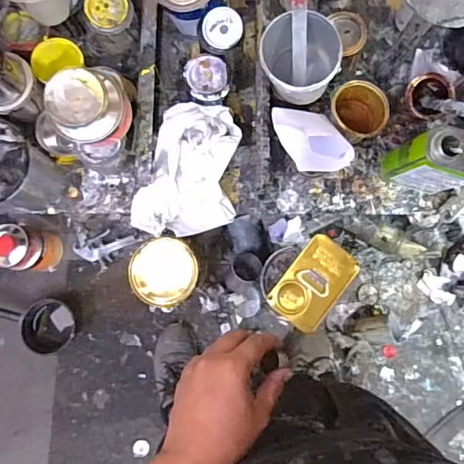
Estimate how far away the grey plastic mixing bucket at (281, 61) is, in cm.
70.8
